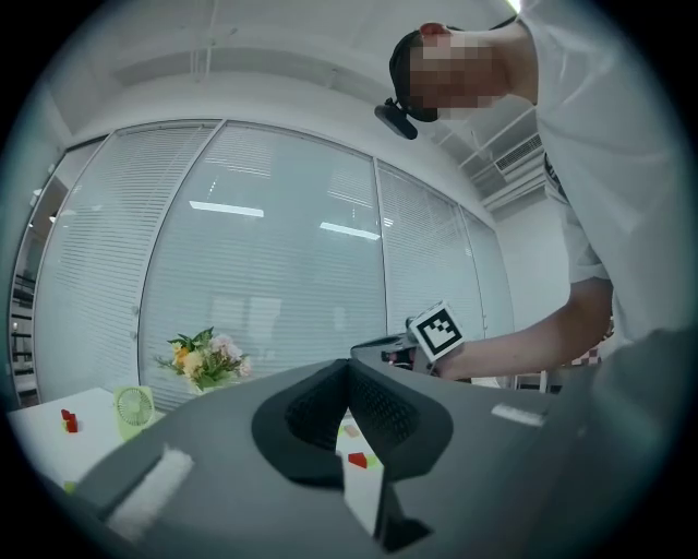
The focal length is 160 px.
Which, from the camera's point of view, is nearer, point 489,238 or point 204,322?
point 204,322

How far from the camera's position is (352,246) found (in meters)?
0.814

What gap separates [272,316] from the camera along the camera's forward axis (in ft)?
1.950

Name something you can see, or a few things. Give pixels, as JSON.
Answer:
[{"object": "red block", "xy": [357, 460]}]

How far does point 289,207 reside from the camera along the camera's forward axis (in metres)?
0.726

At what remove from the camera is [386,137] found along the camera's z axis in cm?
129.1

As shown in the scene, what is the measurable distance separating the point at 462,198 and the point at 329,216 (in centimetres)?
176.8

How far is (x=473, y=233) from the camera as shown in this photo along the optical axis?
1.487m

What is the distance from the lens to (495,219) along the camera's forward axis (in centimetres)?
197.7

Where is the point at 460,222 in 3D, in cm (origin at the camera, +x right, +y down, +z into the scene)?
(110.4, -56.0, 140.9)

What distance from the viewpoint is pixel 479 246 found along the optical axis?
1.467 metres

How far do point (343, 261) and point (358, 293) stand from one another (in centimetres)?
16.6

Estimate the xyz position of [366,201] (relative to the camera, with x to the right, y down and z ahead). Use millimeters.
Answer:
(105, -464, 934)

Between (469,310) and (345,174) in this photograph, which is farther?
(469,310)

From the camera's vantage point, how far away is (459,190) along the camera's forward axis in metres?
1.637

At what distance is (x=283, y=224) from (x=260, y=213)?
0.118 meters

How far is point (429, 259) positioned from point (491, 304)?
0.968m

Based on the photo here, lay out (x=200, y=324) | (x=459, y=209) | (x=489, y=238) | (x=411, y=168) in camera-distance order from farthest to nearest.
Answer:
1. (x=489, y=238)
2. (x=459, y=209)
3. (x=411, y=168)
4. (x=200, y=324)
